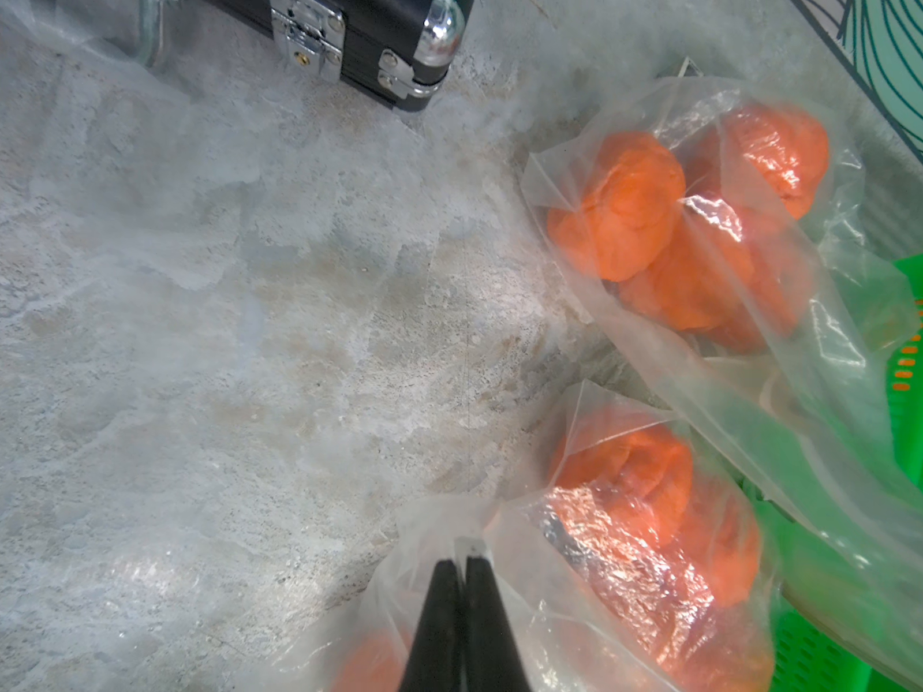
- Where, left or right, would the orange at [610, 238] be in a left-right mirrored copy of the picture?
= left
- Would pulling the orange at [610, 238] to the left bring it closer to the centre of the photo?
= yes
